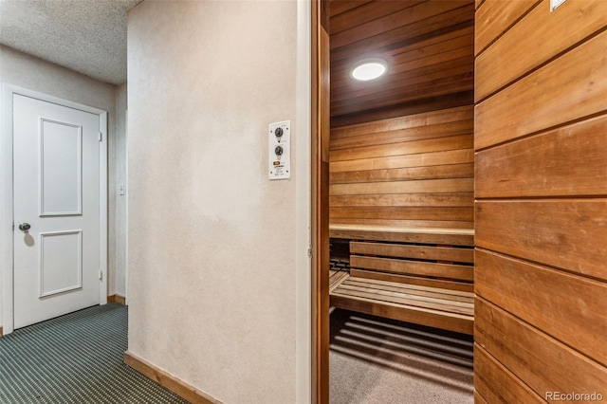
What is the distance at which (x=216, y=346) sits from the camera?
1.34 metres

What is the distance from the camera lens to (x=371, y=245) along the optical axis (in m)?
2.34

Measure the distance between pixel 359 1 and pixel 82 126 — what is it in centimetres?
296

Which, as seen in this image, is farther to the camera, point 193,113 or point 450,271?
point 450,271

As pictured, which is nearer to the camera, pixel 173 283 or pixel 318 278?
pixel 318 278

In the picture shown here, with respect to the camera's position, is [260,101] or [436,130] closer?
[260,101]

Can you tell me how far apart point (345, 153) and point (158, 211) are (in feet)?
6.99

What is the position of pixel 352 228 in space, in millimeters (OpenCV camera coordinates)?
(478, 255, 2521)

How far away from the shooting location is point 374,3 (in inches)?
59.7

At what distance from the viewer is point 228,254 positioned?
4.26 ft

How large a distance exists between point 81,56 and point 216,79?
2.05 m

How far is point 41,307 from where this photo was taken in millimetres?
2447

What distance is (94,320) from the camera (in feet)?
8.26

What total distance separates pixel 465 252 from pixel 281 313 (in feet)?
5.39

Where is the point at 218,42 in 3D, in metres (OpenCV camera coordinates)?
(-0.44, -0.83, 1.34)

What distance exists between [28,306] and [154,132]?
2229mm

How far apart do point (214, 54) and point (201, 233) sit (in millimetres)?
956

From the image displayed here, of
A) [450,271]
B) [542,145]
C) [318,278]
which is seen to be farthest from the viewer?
[450,271]

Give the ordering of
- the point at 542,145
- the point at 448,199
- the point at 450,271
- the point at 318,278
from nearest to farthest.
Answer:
1. the point at 542,145
2. the point at 318,278
3. the point at 450,271
4. the point at 448,199

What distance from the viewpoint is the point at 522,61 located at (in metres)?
0.77

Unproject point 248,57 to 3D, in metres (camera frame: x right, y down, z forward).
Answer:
(-0.26, -0.69, 1.23)

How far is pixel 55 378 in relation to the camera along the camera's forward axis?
1648mm

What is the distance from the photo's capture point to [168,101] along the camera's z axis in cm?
156
